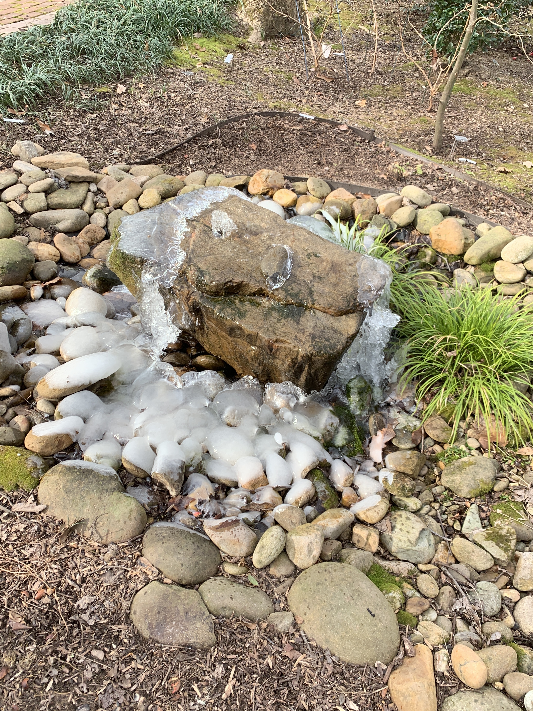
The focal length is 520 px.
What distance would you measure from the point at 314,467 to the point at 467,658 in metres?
0.97

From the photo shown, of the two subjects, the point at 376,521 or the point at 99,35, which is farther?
the point at 99,35

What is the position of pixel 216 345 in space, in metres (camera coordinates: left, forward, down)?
(0.26, 2.69, -0.05)

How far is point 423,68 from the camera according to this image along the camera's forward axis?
19.4 ft

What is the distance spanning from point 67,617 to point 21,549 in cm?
33

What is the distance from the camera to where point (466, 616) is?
76.2 inches

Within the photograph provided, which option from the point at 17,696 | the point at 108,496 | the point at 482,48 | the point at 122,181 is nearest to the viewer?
the point at 17,696

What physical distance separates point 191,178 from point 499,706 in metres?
3.51

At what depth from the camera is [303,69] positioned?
18.9 ft

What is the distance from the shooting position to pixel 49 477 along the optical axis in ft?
6.84

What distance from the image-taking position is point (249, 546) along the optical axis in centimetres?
203

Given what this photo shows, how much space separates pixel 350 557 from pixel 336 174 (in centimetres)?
297

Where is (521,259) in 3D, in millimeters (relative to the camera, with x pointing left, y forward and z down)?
(-1578, 3200, -594)

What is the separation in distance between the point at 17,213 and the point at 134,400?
1787 millimetres

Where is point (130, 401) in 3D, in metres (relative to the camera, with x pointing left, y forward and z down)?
(0.70, 2.64, 0.23)

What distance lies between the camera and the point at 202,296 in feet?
8.21

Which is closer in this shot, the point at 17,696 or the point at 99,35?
the point at 17,696

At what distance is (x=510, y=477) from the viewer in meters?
2.44

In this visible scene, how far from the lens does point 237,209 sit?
9.30 ft

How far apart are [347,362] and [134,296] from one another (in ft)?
4.10

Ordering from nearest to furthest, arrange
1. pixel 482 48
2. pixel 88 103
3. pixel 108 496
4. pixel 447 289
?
pixel 108 496 < pixel 447 289 < pixel 88 103 < pixel 482 48

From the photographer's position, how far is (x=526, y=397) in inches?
103

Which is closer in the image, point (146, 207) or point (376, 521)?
point (376, 521)
